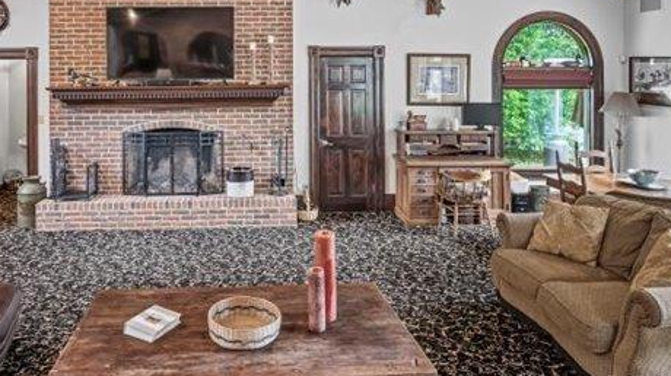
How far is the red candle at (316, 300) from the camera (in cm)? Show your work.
Endpoints: (315, 266), (317, 333)
Physical span ≈ 31.6 cm
Span in pixels = √((317 − 315)² + (333 − 266)²) = 67 px
Focal length ≈ 550 px
Distance from the camera = focal length × physical span ÷ span in pixels = 550 × 31.6 ÷ 67 = 259.4 cm
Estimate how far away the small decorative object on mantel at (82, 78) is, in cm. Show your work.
Endpoints: (66, 73), (98, 84)
Physical span ≈ 40.6 cm
Span in pixels = √((98 − 66)² + (84 − 73)²) = 34 px
Distance from the camera = focal length × physical span ÷ span in pixels = 550 × 40.6 ÷ 34 = 656.8 cm
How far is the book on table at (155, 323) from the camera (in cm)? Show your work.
Endpoints: (122, 332), (181, 314)
Physical span ≈ 28.8 cm
Span in pixels = √((181 − 122)² + (332 − 314)²) = 62 px
Distance from the camera = focal length × physical span ÷ span in pixels = 550 × 28.8 ÷ 62 = 255.5 cm
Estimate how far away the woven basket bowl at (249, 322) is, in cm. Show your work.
Endpoints: (206, 321), (282, 321)
Physical span ≈ 35.7 cm
Span in pixels = 282 − 206 = 76 px
Distance from the camera = focal length × physical span ÷ span in pixels = 550 × 35.7 ÷ 76 = 258.4 cm
